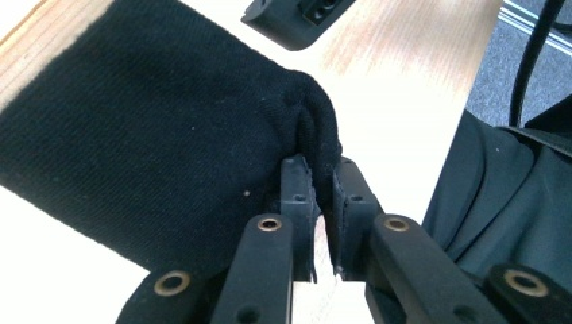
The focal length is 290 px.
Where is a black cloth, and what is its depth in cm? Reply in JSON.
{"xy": [154, 126], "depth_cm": 8.4}
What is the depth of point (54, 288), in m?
0.105
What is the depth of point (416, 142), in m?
0.149
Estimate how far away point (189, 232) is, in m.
0.088
